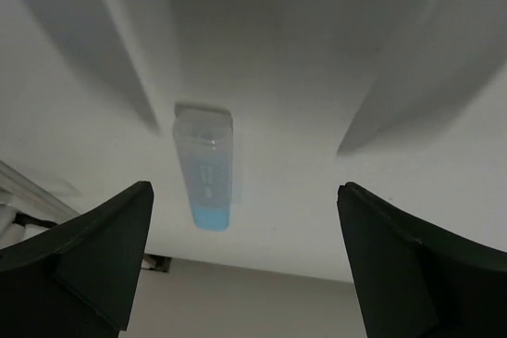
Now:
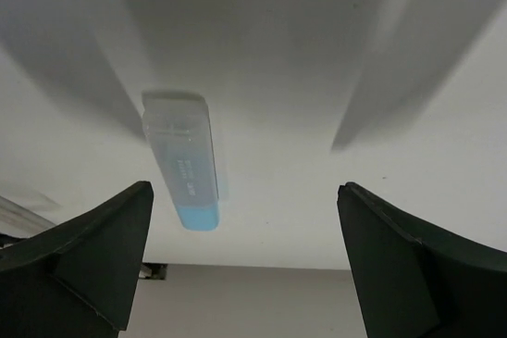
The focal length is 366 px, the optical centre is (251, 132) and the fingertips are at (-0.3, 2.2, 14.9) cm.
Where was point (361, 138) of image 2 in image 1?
[367, 149]
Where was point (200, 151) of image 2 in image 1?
[221, 159]
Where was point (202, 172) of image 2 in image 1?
[220, 178]
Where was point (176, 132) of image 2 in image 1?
[202, 141]
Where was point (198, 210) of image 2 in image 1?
[212, 211]
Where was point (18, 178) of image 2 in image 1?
[46, 164]
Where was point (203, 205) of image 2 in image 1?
[217, 207]
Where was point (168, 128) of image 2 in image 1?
[196, 136]
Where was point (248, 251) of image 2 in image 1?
[253, 253]
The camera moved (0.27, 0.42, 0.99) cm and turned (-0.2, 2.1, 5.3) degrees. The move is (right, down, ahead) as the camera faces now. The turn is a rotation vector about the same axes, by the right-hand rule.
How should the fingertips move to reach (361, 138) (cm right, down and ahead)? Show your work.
Same point in image 1: (367, 149)
Lens distortion: small
With the camera's turn undone = (367, 149) rotated by (0.2, -2.1, -5.3) degrees = (353, 137)
Shift in x = 353 − 361 = -8 px, too small to triangulate
Depth ≈ 14.8 cm
Right of the camera = (x − centre x) × depth ÷ focal length = (361 − 251) × 14.8 ÷ 366 = 4.4 cm
Down from the camera = (y − centre y) × depth ÷ focal length = (138 − 132) × 14.8 ÷ 366 = 0.2 cm
From the fingertips = (right, down, depth) − fingertips = (4.4, 0.2, 14.8) − (-0.3, 2.2, 14.9) = (4.7, -2.0, -0.1) cm
If I closed now, would that point be between the fingertips? maybe
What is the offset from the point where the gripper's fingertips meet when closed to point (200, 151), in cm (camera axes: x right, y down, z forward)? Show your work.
Same point in image 1: (221, 159)
Lens distortion: small
With the camera's turn undone = (221, 159) rotated by (0.2, -2.1, -5.3) degrees = (210, 161)
Shift in x = 210 − 200 = 10 px
Pixels from centre = 210 − 251 = -41 px
Depth = (focal length × move right − pixels from centre × move ahead) ÷ shift = (366 × 0.27 − (-41) × 0.99) ÷ 10 = (98.82 − (-40.59)) ÷ 10 = 139.41 ÷ 10 = 13.9 cm
Right of the camera = (x − centre x) × depth ÷ focal length = (200 − 251) × 13.9 ÷ 366 = -1.9 cm
Down from the camera = (y − centre y) × depth ÷ focal length = (151 − 132) × 13.9 ÷ 366 = 0.7 cm
From the fingertips = (right, down, depth) − fingertips = (-1.9, 0.7, 13.9) − (-0.3, 2.2, 14.9) = (-1.6, -1.5, -1.0) cm
If I closed now, would that point be between the fingertips? maybe
